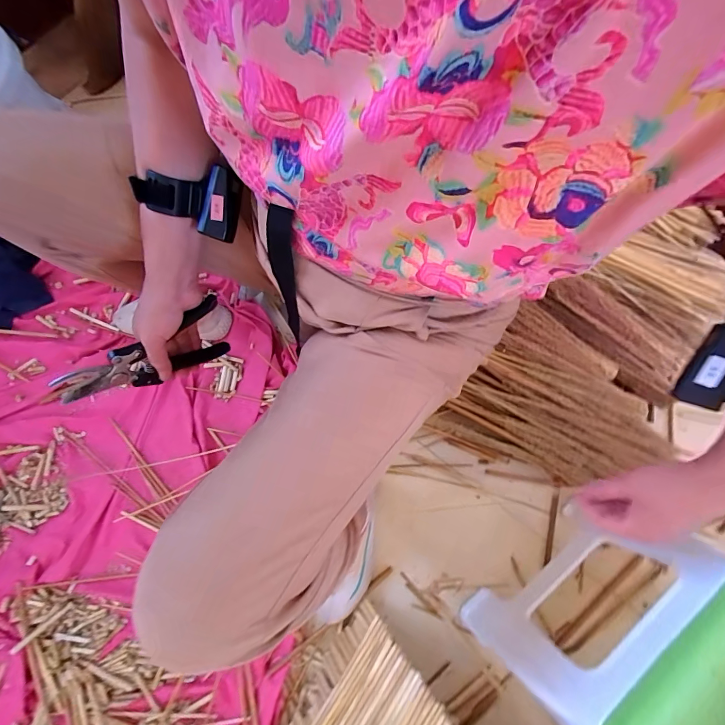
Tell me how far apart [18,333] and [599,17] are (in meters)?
1.019

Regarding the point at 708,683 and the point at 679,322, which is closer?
the point at 708,683

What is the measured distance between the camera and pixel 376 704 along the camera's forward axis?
20.01 inches

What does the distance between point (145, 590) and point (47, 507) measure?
2.027 feet

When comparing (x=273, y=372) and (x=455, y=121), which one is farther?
(x=273, y=372)

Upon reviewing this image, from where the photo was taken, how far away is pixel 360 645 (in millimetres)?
570

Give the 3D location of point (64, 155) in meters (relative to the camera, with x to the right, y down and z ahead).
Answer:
(-0.461, -0.320, 0.573)

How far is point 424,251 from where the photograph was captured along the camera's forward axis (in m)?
0.251

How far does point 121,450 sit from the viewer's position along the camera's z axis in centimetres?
71.5

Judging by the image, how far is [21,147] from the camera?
49.4 centimetres

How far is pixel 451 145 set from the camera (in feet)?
0.631

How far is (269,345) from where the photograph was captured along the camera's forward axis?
29.21 inches

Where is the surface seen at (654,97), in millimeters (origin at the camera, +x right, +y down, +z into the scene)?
(106, -96, 140)

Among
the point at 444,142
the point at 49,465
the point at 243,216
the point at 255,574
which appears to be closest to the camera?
the point at 444,142

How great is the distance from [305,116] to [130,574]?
789 millimetres

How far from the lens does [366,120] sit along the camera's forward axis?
185mm

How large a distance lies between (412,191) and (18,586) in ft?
2.923

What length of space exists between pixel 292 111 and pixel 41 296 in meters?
0.872

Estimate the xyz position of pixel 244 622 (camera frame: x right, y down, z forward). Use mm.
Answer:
(-79, 175, 248)

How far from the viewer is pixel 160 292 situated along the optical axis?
0.406m

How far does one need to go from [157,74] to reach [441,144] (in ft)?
0.935

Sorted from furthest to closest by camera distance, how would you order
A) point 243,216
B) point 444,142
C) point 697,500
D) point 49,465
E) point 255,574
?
1. point 49,465
2. point 243,216
3. point 697,500
4. point 255,574
5. point 444,142

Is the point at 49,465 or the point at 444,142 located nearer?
the point at 444,142
